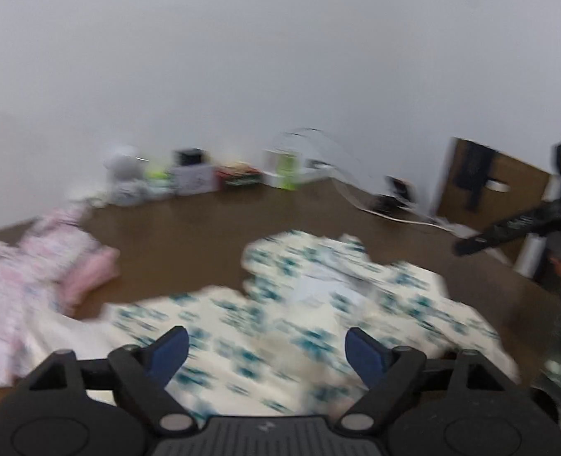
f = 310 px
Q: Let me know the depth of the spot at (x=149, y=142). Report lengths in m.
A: 0.677 meters
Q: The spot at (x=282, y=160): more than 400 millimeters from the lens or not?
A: yes
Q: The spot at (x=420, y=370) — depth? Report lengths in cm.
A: 8.1 centimeters
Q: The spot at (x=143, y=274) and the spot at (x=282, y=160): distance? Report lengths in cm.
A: 45.2 centimeters
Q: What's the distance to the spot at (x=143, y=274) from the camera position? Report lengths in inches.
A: 15.5 inches
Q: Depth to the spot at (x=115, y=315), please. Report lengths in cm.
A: 28.1 centimeters
